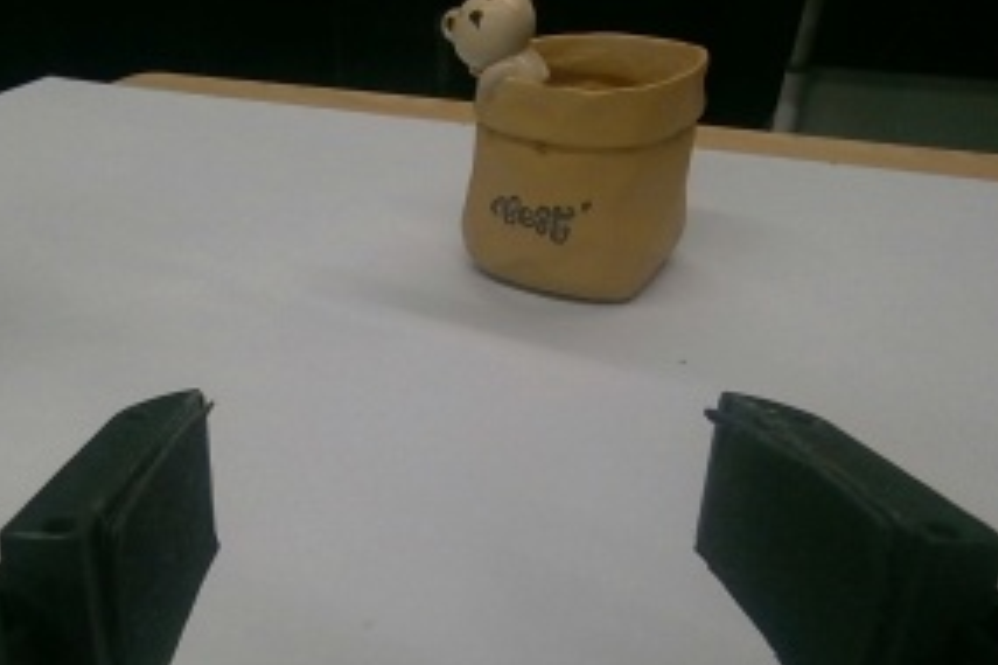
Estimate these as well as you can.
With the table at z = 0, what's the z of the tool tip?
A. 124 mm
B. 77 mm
B
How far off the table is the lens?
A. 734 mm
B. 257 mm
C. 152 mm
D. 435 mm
C
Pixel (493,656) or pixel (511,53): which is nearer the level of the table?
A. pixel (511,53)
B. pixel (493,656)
B
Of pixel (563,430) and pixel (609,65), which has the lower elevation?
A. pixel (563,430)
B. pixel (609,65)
A
